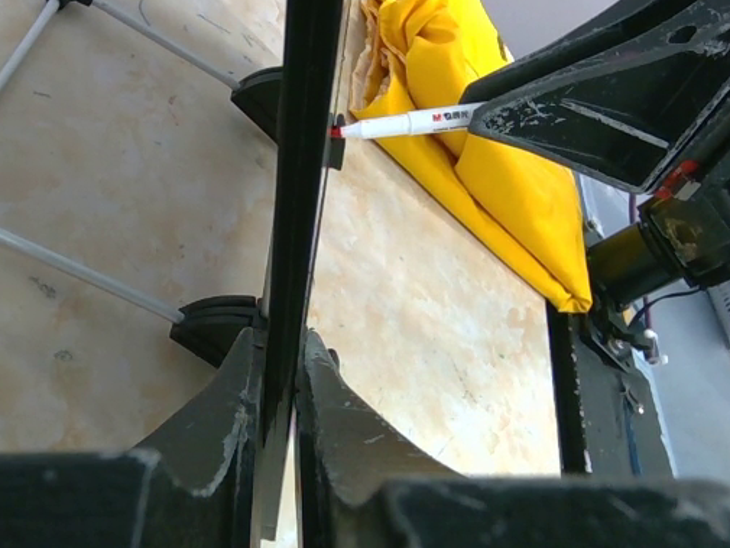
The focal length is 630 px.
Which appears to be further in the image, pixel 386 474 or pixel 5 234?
pixel 5 234

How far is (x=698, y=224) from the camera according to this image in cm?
53.2

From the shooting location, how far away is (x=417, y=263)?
0.404 meters

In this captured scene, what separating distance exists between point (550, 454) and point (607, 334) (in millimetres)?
191

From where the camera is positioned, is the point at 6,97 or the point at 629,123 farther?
the point at 629,123

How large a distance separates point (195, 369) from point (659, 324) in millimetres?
616

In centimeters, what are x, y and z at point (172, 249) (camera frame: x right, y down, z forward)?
(-8.1, -1.0, 25.4)

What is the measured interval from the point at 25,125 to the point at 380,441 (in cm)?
20.8

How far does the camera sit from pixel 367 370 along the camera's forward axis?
0.314 metres

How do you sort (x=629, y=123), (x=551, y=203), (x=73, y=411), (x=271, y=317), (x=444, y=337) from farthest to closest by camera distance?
1. (x=551, y=203)
2. (x=444, y=337)
3. (x=629, y=123)
4. (x=73, y=411)
5. (x=271, y=317)

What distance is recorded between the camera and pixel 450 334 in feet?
1.282

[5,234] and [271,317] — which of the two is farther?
[5,234]

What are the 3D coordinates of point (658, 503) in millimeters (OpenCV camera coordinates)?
(15, 12, 35)

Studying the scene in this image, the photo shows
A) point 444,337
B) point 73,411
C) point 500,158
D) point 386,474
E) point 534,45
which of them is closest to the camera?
point 386,474

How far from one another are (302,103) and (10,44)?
0.746 ft

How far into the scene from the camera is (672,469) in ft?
1.748

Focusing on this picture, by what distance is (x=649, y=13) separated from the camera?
0.263 m

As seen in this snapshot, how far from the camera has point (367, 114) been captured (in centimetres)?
42.6

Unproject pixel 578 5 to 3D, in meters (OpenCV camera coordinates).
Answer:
(0.242, -0.308, 0.745)

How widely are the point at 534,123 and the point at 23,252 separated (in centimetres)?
20.5

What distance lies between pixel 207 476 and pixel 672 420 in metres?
0.611

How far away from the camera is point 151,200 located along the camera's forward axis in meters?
0.258

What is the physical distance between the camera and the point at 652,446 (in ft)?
1.702
